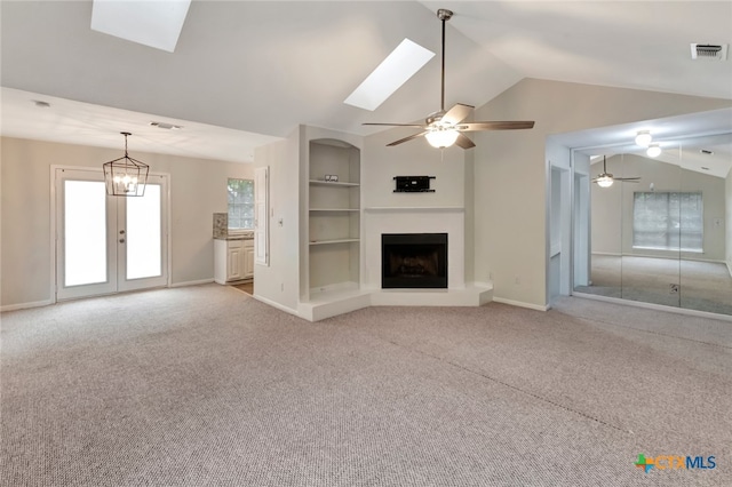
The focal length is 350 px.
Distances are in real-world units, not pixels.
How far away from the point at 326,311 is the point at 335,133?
2722 mm

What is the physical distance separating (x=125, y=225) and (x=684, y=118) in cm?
871

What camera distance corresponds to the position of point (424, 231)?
5.90m

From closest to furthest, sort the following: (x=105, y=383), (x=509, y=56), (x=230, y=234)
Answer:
(x=105, y=383)
(x=509, y=56)
(x=230, y=234)

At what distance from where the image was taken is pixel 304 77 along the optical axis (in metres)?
4.11

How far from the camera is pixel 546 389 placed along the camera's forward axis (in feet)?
9.76

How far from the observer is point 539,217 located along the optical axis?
536 cm

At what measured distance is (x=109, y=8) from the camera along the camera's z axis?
2.83 metres

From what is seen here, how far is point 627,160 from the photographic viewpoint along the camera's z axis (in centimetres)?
612

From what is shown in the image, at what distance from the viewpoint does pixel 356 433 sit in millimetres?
2375

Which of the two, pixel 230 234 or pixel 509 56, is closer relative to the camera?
pixel 509 56

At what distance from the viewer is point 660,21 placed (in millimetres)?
2607

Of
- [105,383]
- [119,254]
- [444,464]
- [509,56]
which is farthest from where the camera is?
[119,254]

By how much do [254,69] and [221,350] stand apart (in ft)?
10.1

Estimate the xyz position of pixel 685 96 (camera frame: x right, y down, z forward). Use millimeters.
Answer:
(3661, -1683, 4031)

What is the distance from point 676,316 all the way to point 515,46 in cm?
439

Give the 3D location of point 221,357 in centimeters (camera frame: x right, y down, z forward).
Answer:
(-151, 118, 366)

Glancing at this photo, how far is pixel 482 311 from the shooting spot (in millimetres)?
5293

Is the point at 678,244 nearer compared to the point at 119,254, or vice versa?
the point at 678,244

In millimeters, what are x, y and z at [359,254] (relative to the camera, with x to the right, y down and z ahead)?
(-106, 183, 5926)

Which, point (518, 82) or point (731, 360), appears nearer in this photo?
point (731, 360)

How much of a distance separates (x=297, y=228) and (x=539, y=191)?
3668mm

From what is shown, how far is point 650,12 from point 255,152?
5.40 metres
